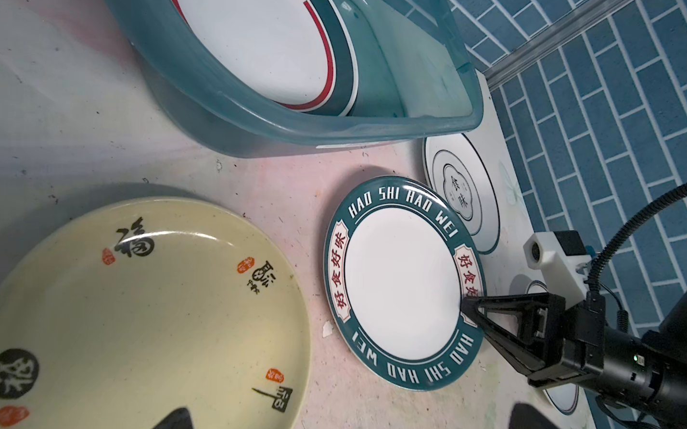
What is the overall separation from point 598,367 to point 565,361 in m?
0.02

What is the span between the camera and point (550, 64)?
68.6 centimetres

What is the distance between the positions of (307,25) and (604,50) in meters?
0.63

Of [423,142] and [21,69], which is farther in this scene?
[423,142]

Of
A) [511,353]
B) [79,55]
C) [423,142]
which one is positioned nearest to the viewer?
[79,55]

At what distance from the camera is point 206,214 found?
199 millimetres

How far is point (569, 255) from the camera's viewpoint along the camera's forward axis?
31.1cm

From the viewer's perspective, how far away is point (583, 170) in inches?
25.01

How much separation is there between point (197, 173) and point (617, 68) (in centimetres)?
75.4

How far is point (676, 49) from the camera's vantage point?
1.768 feet

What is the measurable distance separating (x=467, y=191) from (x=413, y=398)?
293mm

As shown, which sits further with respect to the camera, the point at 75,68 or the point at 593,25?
the point at 593,25

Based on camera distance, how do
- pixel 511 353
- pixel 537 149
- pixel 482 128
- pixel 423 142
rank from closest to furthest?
pixel 511 353 → pixel 423 142 → pixel 482 128 → pixel 537 149

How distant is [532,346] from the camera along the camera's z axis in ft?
0.92

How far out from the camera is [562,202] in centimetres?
66.0

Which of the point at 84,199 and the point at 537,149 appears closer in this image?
the point at 84,199

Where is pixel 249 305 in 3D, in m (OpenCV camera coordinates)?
(-0.060, 0.056, 0.209)

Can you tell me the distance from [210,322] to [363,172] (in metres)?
0.20

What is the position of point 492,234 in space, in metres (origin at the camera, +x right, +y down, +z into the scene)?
(0.218, 0.030, 0.464)

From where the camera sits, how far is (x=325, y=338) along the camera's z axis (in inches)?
9.54

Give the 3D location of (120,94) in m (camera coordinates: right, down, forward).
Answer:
(-0.134, -0.067, 0.201)

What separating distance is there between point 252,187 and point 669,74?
72.2 cm

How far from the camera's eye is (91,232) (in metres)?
0.16
